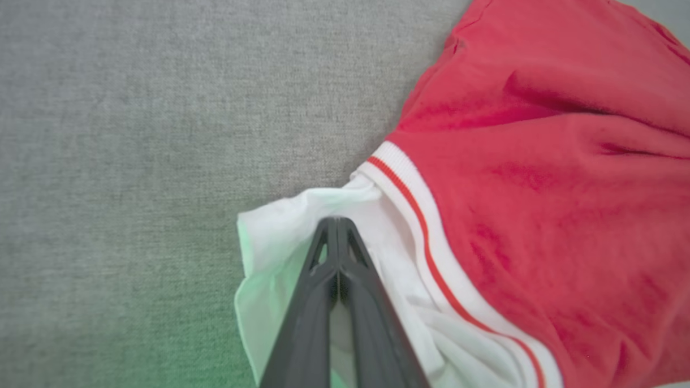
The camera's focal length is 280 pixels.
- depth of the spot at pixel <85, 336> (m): 0.086
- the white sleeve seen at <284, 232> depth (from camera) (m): 0.097
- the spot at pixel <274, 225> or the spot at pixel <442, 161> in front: spot at pixel <274, 225>
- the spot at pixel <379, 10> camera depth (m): 0.157
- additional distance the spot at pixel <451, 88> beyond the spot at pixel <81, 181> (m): 0.037
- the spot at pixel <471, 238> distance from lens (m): 0.120
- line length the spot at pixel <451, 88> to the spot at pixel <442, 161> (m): 0.039
